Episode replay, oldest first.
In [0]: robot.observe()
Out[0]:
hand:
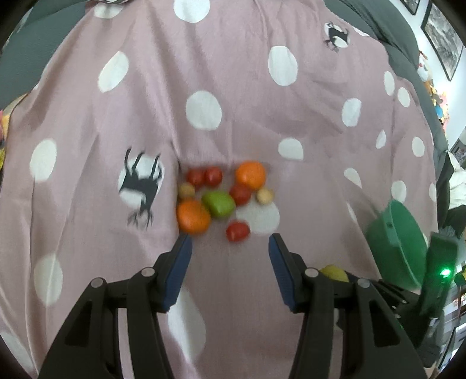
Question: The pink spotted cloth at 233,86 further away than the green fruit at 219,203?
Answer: Yes.

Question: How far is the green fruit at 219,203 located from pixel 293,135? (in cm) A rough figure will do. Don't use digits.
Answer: Twenty-four centimetres.

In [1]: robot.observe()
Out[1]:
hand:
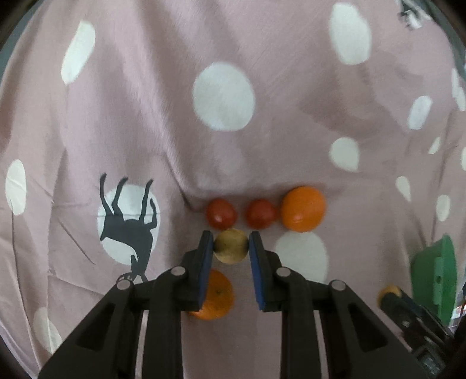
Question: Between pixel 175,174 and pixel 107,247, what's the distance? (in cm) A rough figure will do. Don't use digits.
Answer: Nine centimetres.

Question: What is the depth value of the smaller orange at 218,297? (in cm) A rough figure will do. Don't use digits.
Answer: Eleven centimetres.

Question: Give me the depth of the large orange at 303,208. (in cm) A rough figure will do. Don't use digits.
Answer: Fifteen centimetres.

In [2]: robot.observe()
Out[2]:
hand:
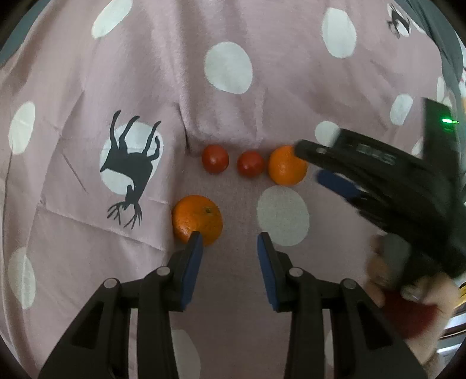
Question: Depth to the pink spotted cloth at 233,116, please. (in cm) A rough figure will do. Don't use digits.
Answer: Eighteen centimetres.

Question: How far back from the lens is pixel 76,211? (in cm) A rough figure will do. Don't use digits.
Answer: Twelve centimetres.

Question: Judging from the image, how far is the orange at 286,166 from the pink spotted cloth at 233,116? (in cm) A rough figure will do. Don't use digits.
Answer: Eight centimetres.

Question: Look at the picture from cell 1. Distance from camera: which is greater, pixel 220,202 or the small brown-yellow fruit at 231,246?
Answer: Pixel 220,202.

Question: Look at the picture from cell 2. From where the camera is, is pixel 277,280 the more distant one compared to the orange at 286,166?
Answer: No.

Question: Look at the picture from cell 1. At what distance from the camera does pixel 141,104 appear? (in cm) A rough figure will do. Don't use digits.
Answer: Twelve centimetres.

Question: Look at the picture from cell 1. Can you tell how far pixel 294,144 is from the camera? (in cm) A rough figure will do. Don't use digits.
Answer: Nineteen centimetres.

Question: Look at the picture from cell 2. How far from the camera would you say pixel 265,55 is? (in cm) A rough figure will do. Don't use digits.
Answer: Eighteen centimetres.

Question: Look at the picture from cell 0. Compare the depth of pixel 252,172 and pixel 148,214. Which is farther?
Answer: Pixel 252,172.

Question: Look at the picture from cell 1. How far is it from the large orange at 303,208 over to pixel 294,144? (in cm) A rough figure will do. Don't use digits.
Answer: Eight centimetres.

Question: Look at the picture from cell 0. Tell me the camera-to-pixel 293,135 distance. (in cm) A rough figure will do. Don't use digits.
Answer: Thirty-five centimetres.

